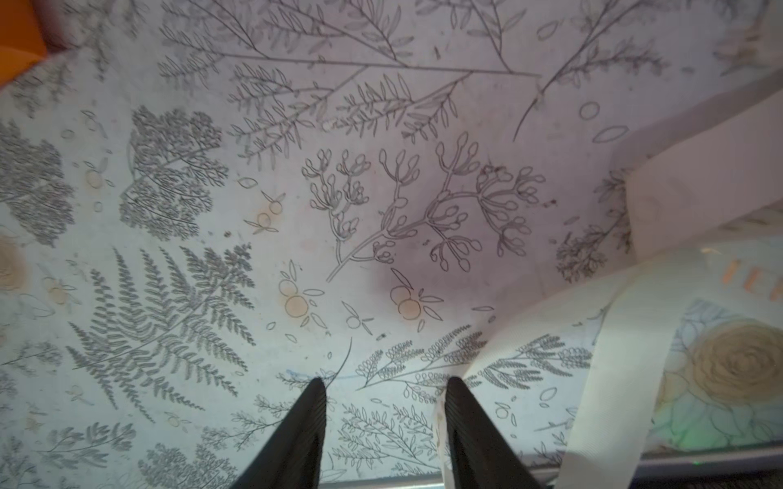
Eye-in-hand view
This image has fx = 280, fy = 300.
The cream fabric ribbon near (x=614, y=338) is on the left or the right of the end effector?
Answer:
right
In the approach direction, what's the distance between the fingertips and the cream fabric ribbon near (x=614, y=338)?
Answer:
2.3 cm
